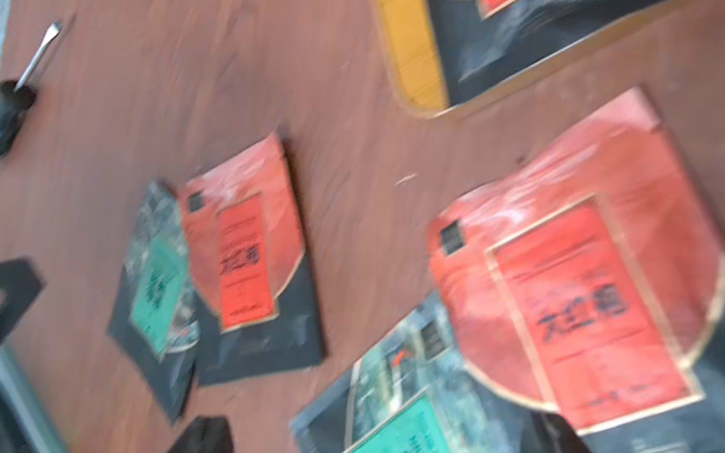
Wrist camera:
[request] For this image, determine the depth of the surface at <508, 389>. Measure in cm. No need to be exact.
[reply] 18 cm
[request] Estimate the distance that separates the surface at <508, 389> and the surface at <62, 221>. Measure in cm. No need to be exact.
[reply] 34 cm
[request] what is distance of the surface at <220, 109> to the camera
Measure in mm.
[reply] 282 mm
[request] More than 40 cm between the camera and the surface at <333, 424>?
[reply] no
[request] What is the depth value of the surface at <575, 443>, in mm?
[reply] 89 mm
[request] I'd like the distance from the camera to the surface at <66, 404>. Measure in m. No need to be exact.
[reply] 0.39 m
